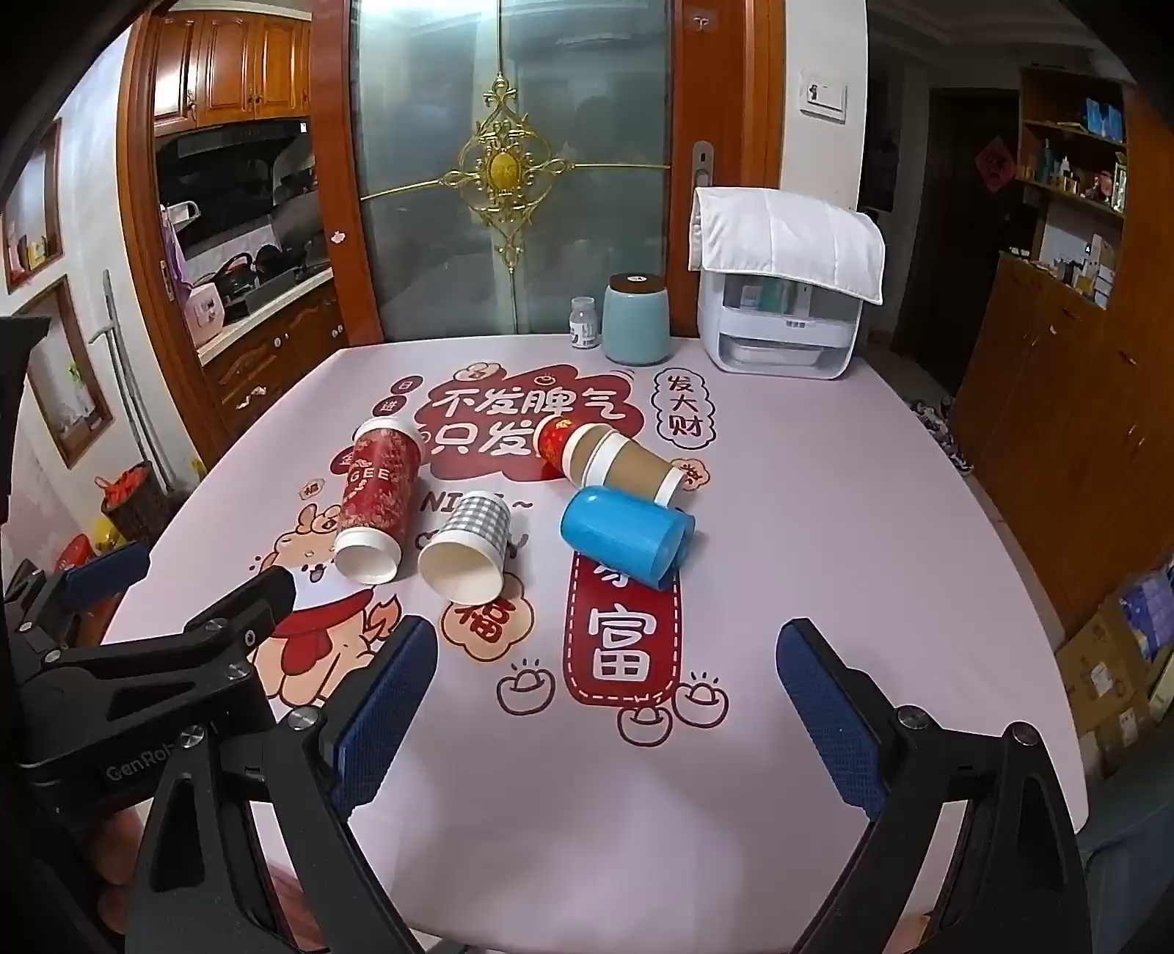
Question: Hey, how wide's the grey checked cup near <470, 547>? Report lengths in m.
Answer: 0.063 metres.

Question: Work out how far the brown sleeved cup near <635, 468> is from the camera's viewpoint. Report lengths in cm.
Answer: 42.0 centimetres.

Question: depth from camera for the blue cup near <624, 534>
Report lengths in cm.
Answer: 36.2 centimetres.

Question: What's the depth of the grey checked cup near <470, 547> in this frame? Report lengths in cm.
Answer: 33.2 centimetres.

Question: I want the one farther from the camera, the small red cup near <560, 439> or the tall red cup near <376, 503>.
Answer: The small red cup.

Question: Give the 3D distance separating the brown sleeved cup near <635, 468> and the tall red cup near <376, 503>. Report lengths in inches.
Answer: 9.6 inches.

